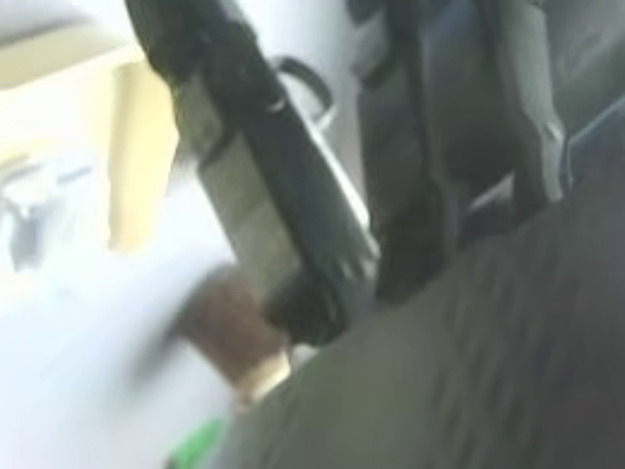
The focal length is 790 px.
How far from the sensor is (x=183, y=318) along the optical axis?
39.2 cm

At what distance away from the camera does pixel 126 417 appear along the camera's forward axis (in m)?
0.404

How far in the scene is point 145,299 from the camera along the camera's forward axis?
0.344m

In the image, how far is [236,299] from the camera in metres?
0.392

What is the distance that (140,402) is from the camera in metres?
0.406

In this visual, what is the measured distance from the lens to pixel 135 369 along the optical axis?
0.380 meters

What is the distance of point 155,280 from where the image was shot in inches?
13.33

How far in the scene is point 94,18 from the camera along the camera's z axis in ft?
0.692
